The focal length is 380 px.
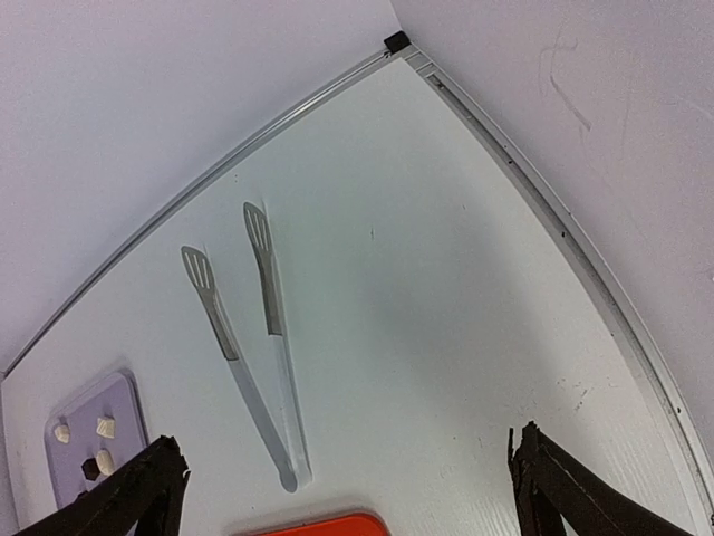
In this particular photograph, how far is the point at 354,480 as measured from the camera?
29.6 cm

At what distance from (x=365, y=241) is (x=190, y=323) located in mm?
229

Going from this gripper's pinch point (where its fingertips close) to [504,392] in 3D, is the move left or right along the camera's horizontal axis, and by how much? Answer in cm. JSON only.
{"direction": "right", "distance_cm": 12.3}

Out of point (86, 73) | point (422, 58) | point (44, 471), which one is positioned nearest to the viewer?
point (86, 73)

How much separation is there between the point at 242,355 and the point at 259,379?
0.107 ft

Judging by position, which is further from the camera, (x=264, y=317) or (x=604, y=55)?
(x=264, y=317)

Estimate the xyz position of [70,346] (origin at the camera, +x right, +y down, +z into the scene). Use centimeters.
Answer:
(-47.3, 13.3, 52.5)

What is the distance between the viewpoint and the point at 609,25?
5.12 inches

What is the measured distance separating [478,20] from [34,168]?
534mm

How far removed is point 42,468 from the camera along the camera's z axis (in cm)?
48.5

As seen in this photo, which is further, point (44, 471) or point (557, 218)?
point (44, 471)

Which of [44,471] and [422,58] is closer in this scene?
[422,58]

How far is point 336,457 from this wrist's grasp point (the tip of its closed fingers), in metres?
0.244

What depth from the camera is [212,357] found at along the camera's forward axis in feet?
1.290

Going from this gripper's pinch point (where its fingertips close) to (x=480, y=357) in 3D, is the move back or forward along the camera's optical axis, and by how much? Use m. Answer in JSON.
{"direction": "forward", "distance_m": 0.197}

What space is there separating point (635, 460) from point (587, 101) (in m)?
0.262

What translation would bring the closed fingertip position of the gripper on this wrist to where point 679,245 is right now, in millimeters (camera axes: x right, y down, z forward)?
(194, -66, 73)

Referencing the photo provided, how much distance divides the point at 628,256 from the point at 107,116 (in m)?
0.548

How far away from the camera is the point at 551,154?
27.6cm

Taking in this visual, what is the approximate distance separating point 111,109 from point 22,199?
0.194 meters

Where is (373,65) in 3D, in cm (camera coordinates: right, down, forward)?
(3.2, -26.8, 45.9)

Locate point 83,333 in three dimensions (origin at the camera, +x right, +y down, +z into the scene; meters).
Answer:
(-0.434, 0.106, 0.518)

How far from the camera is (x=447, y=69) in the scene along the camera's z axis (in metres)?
0.382

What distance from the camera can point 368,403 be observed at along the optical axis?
314 millimetres

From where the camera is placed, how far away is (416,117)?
386mm

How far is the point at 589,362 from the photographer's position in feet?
0.830

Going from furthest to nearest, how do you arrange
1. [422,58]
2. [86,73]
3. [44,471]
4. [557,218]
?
[44,471] → [422,58] → [86,73] → [557,218]
